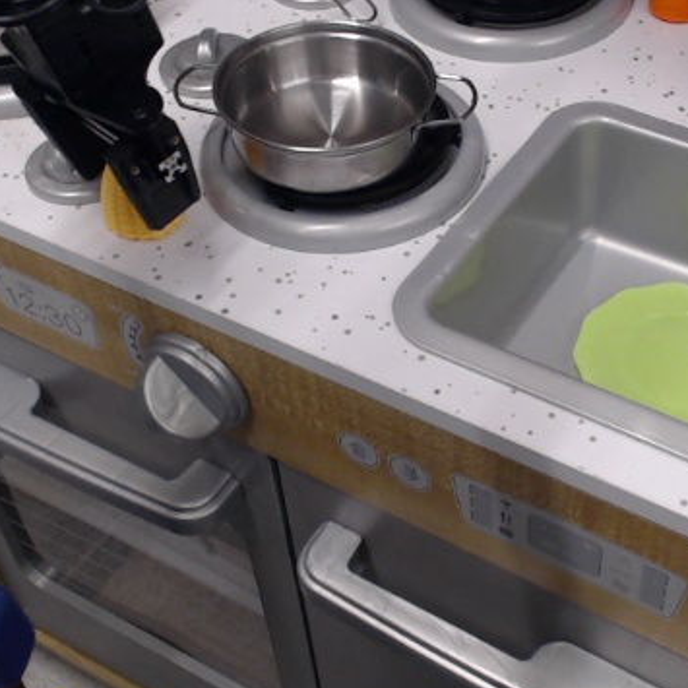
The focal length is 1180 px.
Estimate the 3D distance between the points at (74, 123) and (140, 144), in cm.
7.2
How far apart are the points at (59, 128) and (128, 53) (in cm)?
6.3
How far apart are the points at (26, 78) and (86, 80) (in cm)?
5.5
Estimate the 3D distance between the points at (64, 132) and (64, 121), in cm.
0.5
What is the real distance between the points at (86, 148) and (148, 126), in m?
0.094
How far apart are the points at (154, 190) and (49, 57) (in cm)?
6.9
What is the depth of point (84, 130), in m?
0.517
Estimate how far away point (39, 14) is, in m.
0.424
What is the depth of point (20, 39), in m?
0.447
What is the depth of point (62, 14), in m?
0.436
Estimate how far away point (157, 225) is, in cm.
49.4
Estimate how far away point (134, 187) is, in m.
0.470
